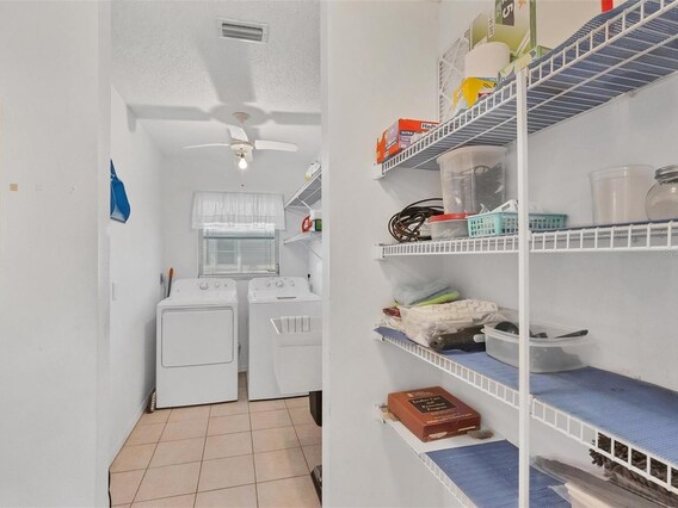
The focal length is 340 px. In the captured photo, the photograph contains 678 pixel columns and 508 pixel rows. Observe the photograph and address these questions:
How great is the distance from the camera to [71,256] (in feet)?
3.56

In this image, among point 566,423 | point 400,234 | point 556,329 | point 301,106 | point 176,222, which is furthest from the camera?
point 176,222

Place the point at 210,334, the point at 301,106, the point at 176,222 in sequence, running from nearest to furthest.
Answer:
the point at 301,106
the point at 210,334
the point at 176,222

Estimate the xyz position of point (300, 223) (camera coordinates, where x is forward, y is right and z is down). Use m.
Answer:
(4.21, -0.50, -0.38)

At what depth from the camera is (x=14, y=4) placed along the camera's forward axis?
103 cm

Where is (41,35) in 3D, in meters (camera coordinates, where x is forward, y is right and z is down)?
(1.05, -0.97, -0.72)

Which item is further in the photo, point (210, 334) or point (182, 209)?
point (182, 209)

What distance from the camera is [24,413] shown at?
1.04 metres

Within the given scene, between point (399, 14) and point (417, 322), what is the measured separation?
124 cm

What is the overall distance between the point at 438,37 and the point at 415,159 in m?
0.62

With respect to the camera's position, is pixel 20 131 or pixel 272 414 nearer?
pixel 20 131

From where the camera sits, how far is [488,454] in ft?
3.43

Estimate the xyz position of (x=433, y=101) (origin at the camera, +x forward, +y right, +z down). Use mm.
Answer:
(1441, 397, -643)

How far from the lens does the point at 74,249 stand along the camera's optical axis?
1.09m

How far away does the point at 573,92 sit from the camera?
773 millimetres

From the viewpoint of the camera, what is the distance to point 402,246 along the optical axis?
117 cm

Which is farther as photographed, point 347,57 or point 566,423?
point 347,57

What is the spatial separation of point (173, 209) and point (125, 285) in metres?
1.56

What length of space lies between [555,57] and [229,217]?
3.68 m

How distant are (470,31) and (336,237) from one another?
0.89 metres

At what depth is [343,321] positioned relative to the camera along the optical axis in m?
1.33

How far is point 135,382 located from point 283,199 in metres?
2.45

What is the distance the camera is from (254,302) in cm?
326
